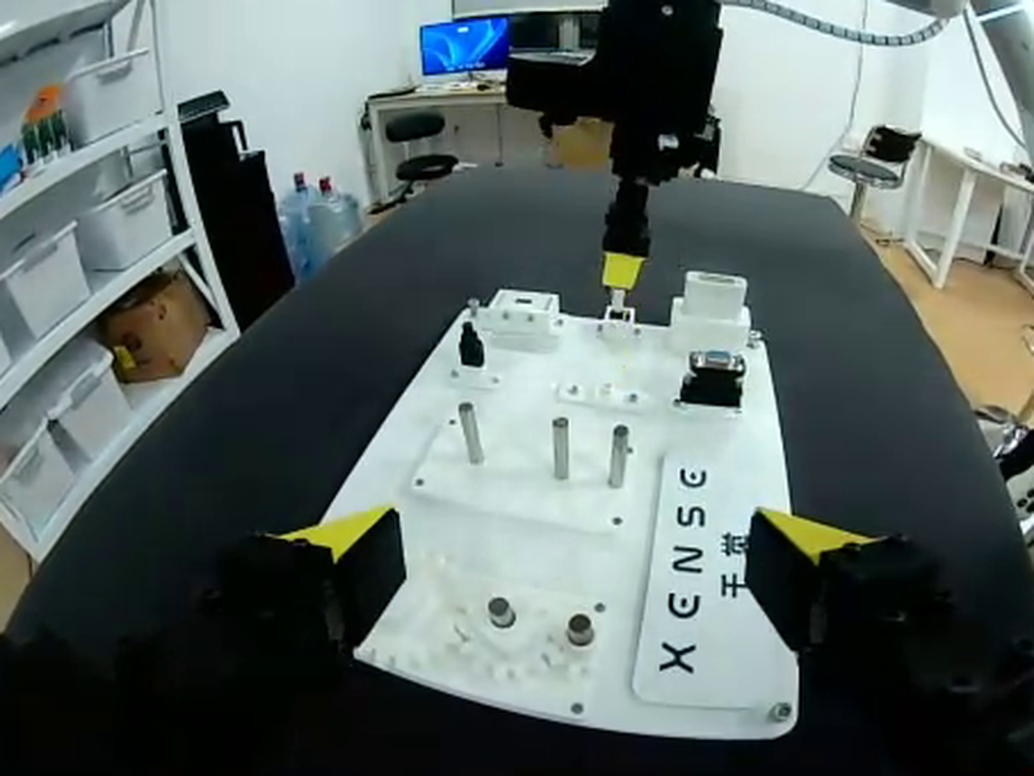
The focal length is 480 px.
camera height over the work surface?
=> The camera is at 21.3 cm.
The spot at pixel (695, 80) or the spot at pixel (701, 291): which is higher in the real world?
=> It's the spot at pixel (695, 80).
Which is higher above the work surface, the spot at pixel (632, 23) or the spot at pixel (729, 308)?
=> The spot at pixel (632, 23) is higher.
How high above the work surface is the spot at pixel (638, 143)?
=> Its height is 16.6 cm.
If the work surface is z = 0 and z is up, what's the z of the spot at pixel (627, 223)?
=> Its height is 12.2 cm.
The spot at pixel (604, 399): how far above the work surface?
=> It's 0.0 cm up.
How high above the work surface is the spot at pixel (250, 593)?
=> Its height is 14.6 cm.
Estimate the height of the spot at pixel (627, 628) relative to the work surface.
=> It's 0.0 cm up.
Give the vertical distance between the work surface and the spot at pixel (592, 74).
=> Its height is 20.2 cm.
